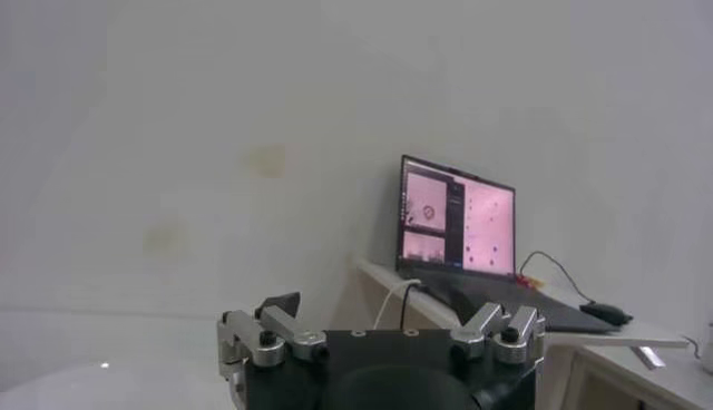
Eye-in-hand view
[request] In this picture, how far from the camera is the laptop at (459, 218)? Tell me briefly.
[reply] The laptop at (459, 218) lies at roughly 88.5 cm from the camera.
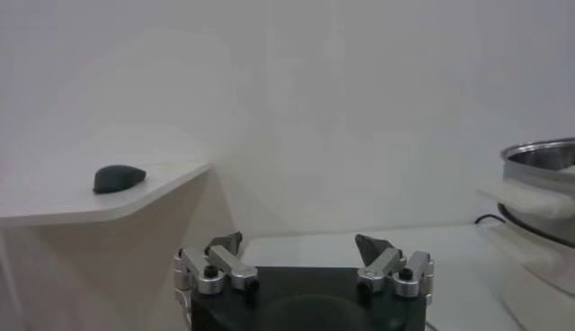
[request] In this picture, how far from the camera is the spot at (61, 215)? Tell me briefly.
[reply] The spot at (61, 215) lies at roughly 39.3 cm from the camera.
